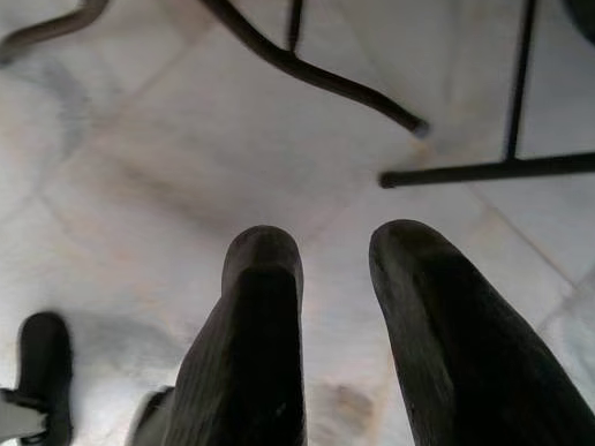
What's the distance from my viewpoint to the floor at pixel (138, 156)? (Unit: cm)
Roughly 65.4 centimeters.

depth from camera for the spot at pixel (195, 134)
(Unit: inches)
Roughly 25.9 inches.

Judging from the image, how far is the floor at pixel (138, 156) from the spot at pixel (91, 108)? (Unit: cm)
Roughly 10.0 centimeters.

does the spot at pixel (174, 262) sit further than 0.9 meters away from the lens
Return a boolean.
False

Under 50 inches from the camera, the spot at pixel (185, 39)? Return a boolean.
True

